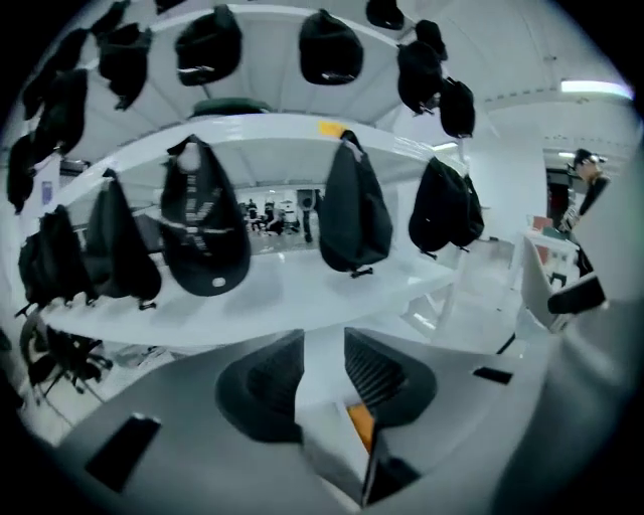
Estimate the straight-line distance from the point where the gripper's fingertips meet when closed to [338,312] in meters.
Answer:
0.26

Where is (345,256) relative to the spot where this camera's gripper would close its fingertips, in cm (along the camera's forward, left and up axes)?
(12.5, -2.8, 5.3)

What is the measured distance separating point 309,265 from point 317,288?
0.662ft

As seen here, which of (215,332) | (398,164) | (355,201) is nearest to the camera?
(355,201)

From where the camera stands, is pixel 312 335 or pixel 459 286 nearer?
pixel 459 286

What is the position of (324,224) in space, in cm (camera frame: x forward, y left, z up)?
(24.7, -0.3, 5.3)

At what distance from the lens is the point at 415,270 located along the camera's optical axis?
0.55 meters

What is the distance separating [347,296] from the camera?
398 mm

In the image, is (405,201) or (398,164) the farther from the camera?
(405,201)

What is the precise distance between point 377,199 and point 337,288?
27.4cm

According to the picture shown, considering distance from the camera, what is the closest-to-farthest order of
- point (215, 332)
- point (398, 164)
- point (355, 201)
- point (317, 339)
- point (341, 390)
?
1. point (355, 201)
2. point (215, 332)
3. point (398, 164)
4. point (341, 390)
5. point (317, 339)

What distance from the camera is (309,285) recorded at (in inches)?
18.15

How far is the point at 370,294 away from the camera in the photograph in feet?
1.31

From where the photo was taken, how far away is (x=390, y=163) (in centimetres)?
39.2

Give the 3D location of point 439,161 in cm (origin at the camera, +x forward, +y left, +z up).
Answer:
(29.0, -29.3, 24.1)

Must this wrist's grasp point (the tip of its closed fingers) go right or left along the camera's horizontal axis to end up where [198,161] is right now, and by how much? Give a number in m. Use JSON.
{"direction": "left", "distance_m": 0.188}

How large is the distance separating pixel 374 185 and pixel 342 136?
0.11m

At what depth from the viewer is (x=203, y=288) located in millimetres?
213

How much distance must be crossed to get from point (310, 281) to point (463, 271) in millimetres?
659

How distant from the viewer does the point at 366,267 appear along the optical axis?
12.82 inches

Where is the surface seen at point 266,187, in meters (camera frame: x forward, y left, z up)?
(0.751, 0.304, 0.374)

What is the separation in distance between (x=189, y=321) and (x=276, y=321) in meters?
0.21

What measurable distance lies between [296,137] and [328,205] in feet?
0.45

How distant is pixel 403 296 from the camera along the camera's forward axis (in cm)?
41.9

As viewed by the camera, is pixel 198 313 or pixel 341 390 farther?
pixel 341 390

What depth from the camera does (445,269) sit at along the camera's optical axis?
0.55 meters

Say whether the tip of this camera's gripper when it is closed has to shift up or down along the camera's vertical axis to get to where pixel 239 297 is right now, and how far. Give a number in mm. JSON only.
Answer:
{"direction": "down", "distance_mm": 60}
